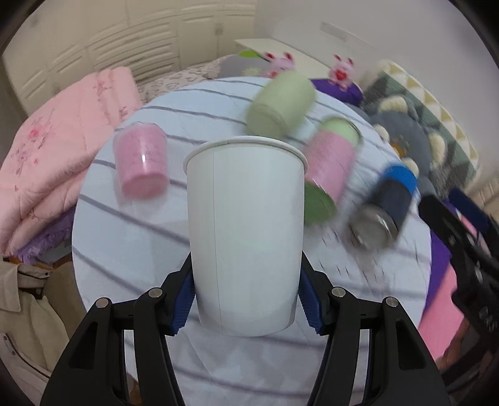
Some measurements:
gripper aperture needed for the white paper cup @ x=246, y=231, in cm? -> About 5.9 cm.
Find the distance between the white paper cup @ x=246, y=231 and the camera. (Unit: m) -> The depth is 0.084 m.
